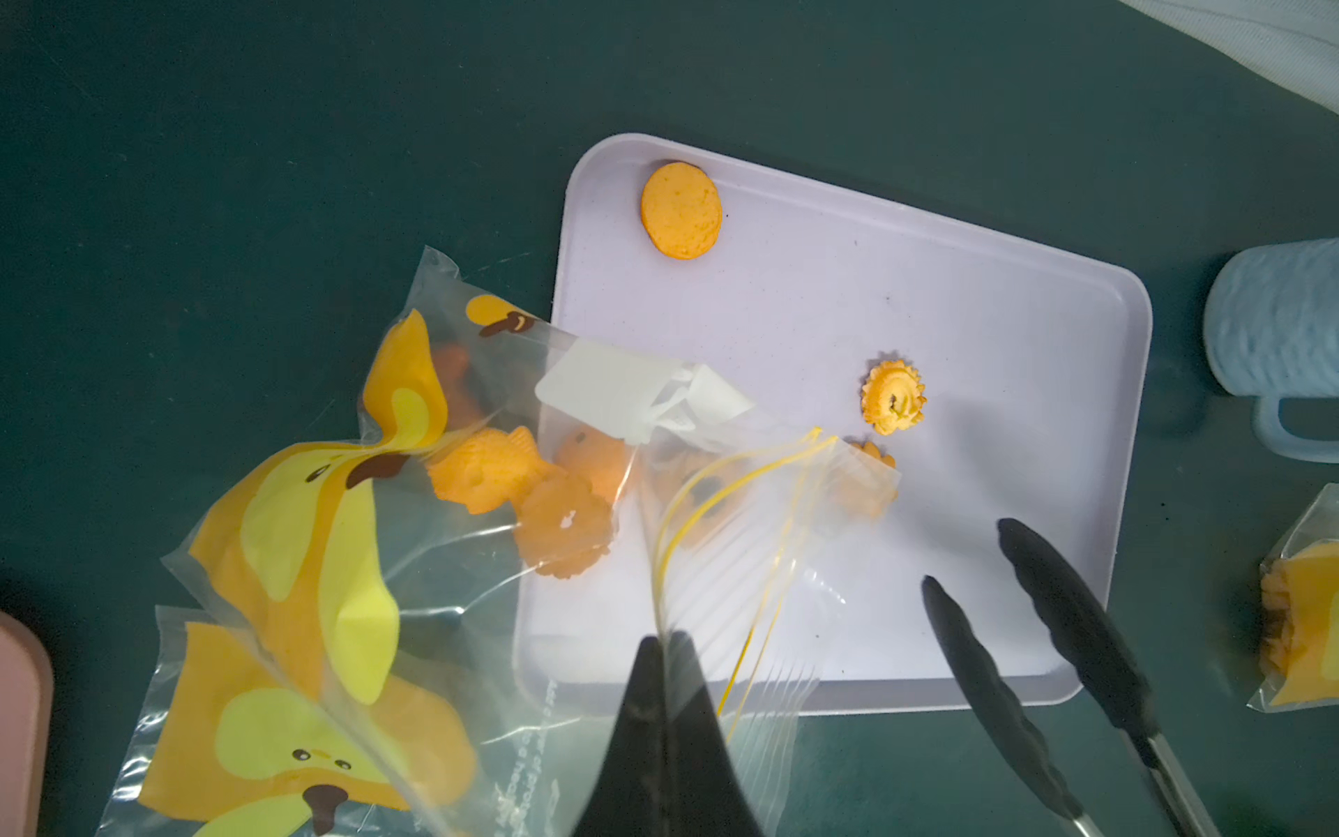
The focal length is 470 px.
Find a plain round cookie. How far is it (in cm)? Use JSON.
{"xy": [682, 210], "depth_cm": 23.0}
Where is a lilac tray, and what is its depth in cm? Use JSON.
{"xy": [979, 326], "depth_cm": 28.4}
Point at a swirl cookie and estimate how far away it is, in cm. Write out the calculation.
Pixel: (892, 397)
Endpoints: (887, 360), (898, 430)
Size in the image = √((898 − 887)² + (430 − 360)²) = 71 px
Real size ≈ 3.8 cm
Distance from the camera = focal length × real size / size in the image = 470 × 3.8 / 71 = 25.2 cm
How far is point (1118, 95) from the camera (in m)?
0.30
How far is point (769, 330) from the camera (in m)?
0.25
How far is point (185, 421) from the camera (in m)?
0.19
